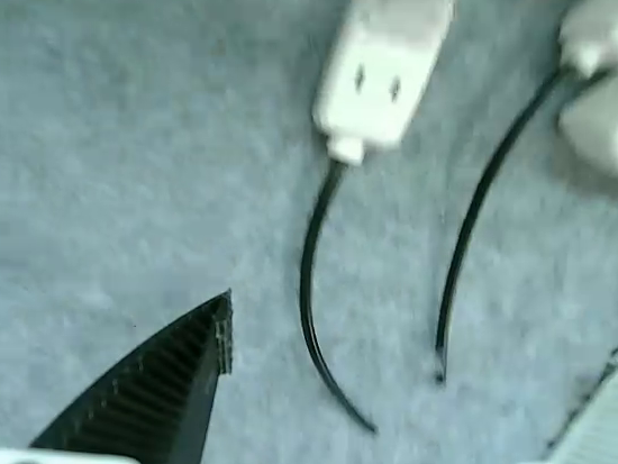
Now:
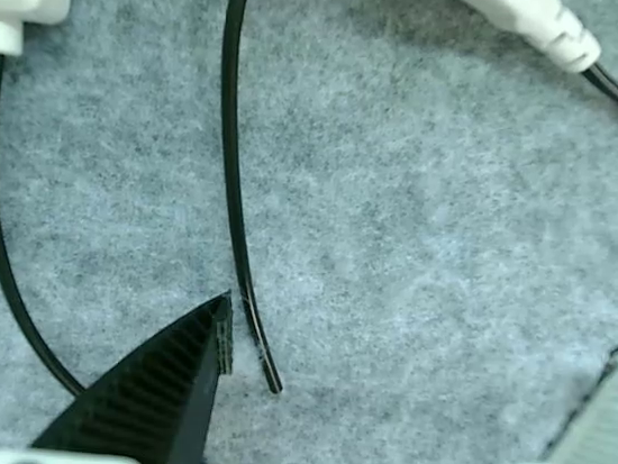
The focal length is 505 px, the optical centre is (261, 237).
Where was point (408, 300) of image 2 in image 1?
[536, 340]
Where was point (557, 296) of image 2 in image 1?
out of view
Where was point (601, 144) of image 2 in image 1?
out of view
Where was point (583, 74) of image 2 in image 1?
out of view
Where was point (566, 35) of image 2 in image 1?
out of view
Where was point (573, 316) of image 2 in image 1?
out of view
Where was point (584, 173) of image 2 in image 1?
out of view
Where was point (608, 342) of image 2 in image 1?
out of view
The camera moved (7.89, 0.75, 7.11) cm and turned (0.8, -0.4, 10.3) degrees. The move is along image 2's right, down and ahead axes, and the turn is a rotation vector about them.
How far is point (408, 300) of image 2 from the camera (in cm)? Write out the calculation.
Same point in image 1: (536, 340)
Lens distortion: small
Corrected for the turn = (536, 340) rotated by (-0.8, 0.4, -10.3) degrees = (556, 296)
Parallax in x = 556 − 408 = 148 px
Pixels from centre = 556 − 261 = 295 px
Depth = (focal length × move right − pixels from centre × move ahead) / parallax = (505 × 7.89 − 295 × 7.11) / 148 = (3984.45 − 2097.45) / 148 = 1887 / 148 = 12.8 cm
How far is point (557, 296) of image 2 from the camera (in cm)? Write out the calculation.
Same point in image 1: out of view, so can't triangulate
Depth ≈ 13.0 cm
